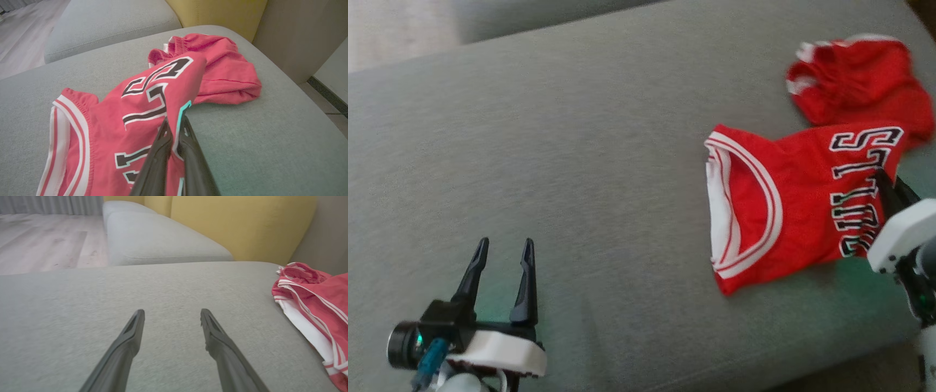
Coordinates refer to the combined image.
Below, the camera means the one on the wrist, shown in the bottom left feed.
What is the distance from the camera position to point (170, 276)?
1.058ft

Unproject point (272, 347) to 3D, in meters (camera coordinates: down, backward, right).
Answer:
(0.074, -0.195, 0.137)

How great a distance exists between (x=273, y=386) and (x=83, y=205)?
377.4 cm

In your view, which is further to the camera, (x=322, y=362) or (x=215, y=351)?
(x=322, y=362)

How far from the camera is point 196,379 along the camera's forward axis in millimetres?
147

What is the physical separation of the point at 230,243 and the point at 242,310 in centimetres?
64.3

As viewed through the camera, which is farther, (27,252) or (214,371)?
(27,252)

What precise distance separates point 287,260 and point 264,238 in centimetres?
24.6

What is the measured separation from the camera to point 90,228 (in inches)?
80.46

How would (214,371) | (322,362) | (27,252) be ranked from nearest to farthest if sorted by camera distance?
(214,371)
(322,362)
(27,252)

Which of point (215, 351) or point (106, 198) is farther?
point (106, 198)

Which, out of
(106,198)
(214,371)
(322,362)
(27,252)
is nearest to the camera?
(214,371)

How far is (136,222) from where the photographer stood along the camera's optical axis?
88.1cm

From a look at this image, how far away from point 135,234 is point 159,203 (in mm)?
1296

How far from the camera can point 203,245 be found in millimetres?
685

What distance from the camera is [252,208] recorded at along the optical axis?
65.5 centimetres

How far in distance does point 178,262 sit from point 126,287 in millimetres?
361

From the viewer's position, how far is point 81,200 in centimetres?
277.8

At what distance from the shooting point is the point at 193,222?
43.40 inches

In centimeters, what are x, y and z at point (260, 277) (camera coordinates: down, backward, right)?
(-4.5, -39.0, 23.2)

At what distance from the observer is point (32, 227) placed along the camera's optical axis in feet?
6.043

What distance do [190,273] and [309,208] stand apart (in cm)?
69.2

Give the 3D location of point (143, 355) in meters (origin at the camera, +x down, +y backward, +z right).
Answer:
(0.070, -0.159, -0.035)
